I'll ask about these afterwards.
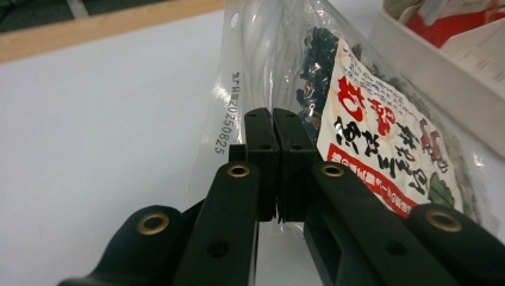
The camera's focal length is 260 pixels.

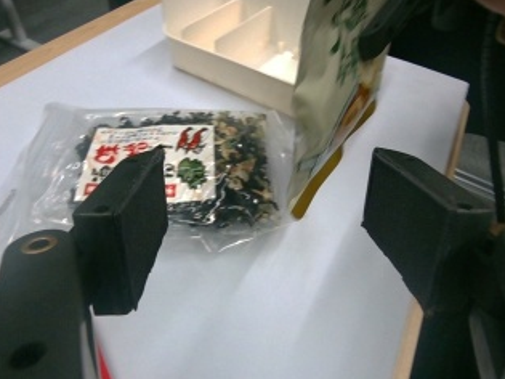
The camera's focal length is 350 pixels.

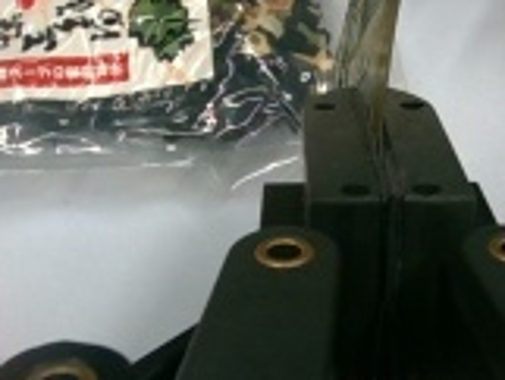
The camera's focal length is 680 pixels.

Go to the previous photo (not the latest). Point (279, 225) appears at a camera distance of 32.0 cm.
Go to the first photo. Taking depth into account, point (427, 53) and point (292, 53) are 19.1 cm apart.
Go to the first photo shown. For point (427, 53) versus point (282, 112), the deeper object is point (427, 53).
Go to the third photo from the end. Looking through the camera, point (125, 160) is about 20.1 cm away.
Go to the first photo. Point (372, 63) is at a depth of 18.0 cm.
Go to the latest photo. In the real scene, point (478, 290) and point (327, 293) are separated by 1.6 cm, point to point.
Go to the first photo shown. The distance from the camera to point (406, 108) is 18.2 cm.
